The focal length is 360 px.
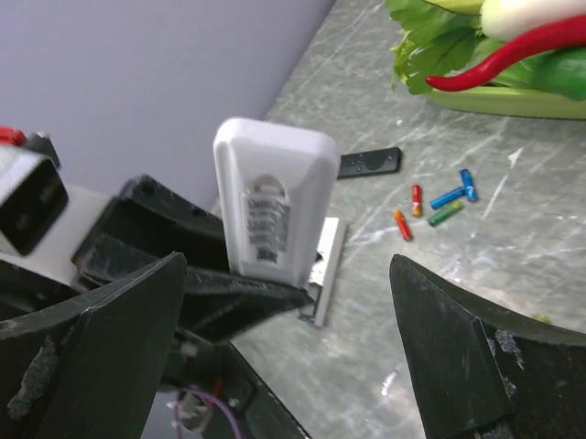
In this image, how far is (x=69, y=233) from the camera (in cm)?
19.9

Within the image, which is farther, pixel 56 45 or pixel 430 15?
pixel 56 45

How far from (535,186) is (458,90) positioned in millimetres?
164

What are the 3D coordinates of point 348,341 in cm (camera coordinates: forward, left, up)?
(45.9, -6.2, -15.9)

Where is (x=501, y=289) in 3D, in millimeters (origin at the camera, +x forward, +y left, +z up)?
(377, -213, -76)

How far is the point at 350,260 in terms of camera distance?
1.655ft

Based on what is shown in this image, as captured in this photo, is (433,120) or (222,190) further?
(433,120)

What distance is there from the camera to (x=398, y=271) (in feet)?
0.45

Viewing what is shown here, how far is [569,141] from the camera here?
39.2cm

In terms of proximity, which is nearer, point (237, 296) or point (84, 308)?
point (84, 308)

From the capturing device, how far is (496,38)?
336mm

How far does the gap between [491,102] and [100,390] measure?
0.46 metres

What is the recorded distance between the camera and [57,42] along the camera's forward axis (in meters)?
0.55

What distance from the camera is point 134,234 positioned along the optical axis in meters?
0.21

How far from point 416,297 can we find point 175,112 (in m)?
0.68

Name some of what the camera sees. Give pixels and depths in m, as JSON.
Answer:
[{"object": "remote", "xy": [270, 210], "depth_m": 0.155}, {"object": "worktop", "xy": [517, 247], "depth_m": 0.383}]

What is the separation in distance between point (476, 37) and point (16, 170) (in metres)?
0.40

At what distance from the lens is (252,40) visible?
2.436 feet
